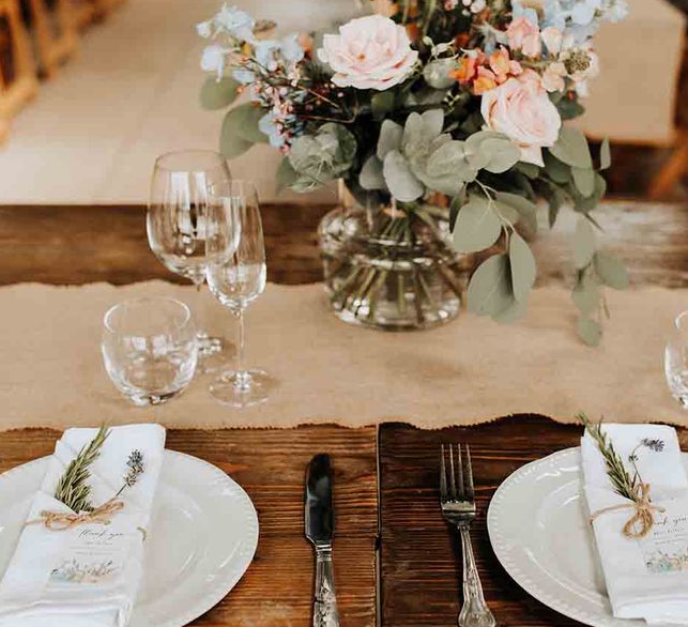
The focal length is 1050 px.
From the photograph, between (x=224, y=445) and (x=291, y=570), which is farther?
(x=224, y=445)

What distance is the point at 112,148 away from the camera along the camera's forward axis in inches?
163

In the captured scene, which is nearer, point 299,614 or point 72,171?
point 299,614

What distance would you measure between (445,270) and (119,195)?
2595mm

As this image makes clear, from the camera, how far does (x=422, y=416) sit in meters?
1.12

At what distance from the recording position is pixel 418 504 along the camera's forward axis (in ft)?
3.17

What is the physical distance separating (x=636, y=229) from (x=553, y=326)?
1.16 feet

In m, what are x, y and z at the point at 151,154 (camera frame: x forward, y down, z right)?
(4.06, -0.61, -0.74)

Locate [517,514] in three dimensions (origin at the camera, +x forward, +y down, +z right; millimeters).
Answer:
(926, 178, 154)

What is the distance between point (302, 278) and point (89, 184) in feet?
8.34

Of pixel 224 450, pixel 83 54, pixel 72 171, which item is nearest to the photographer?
pixel 224 450

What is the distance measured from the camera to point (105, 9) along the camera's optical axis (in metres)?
6.08

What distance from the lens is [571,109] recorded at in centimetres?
124

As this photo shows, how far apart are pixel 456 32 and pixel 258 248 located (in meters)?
0.35

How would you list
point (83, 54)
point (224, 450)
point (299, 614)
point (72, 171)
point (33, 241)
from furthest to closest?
point (83, 54) → point (72, 171) → point (33, 241) → point (224, 450) → point (299, 614)

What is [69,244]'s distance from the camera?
1.55 meters

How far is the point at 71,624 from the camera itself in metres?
0.79

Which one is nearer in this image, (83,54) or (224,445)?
(224,445)

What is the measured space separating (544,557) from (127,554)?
1.12 feet

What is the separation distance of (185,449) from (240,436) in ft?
0.19

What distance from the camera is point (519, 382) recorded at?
1186mm

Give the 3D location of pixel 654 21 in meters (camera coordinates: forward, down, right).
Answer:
(2.92, -0.82, 0.87)

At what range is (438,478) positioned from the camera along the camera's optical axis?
1.00 meters
